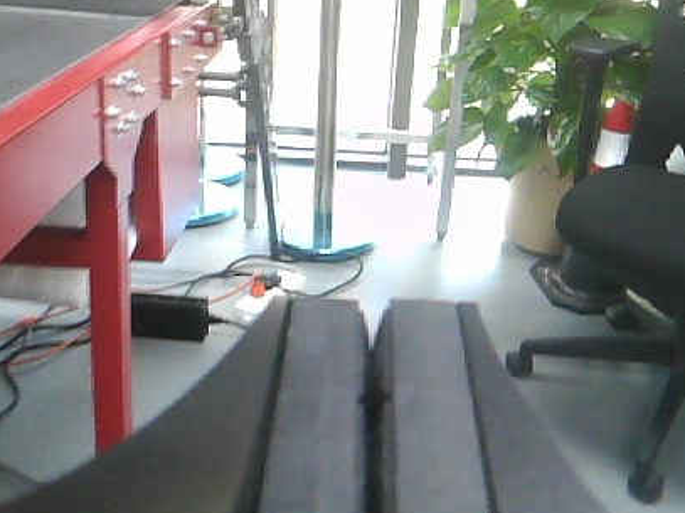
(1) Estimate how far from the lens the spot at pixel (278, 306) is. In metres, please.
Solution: 0.112 metres
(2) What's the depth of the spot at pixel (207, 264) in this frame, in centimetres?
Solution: 218.8 centimetres
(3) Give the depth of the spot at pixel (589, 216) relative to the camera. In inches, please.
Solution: 54.8 inches
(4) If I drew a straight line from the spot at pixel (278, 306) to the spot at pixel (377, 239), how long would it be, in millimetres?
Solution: 2268 millimetres
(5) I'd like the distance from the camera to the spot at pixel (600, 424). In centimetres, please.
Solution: 161.9 centimetres
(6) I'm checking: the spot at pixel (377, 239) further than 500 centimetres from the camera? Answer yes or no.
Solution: no
